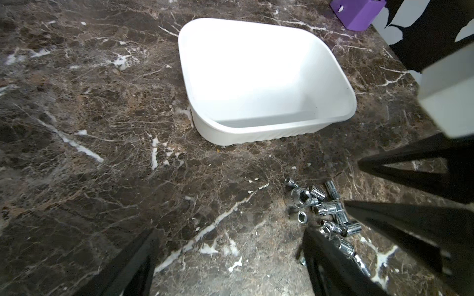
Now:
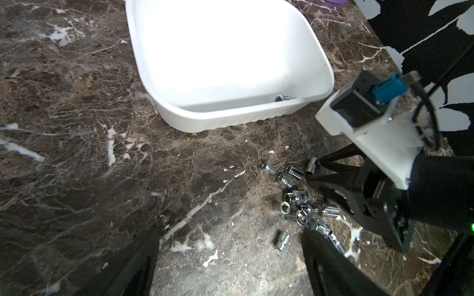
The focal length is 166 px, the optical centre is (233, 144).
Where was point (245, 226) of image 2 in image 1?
[268, 237]
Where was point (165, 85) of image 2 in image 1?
[201, 103]
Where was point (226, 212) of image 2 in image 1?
[251, 222]
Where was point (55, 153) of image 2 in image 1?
[111, 155]
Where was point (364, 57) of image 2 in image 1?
[387, 81]
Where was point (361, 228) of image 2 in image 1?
[388, 253]
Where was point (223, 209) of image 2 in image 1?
[247, 218]
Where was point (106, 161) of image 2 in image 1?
[150, 166]
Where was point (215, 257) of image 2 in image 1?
[240, 263]
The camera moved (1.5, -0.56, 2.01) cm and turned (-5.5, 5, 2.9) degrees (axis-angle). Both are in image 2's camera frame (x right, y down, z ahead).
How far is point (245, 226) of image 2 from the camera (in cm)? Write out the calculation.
Same point in image 1: (268, 237)
Lens distortion: small, but non-square pixels can throw off triangulation
Estimated depth ≈ 19.2 cm
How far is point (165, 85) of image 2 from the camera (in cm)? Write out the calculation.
Same point in image 1: (201, 103)
Lens distortion: small
Corrected for the turn = (201, 103) rotated by (5.5, -5, -2.9) degrees = (182, 87)
Disparity in x = 182 − 165 = 17 px
Pixels from centre = 182 − 233 = -51 px
Depth = (focal length × move right − pixels from centre × move ahead) ÷ disparity = (166 × 1.5 − (-51) × 2.01) ÷ 17 = (249 − (-102.51)) ÷ 17 = 351.51 ÷ 17 = 20.7 cm
